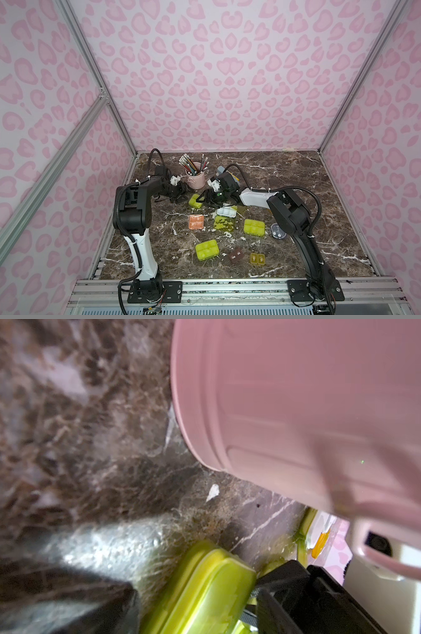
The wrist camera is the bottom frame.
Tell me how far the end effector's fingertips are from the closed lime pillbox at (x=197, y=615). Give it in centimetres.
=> 1.3cm away.
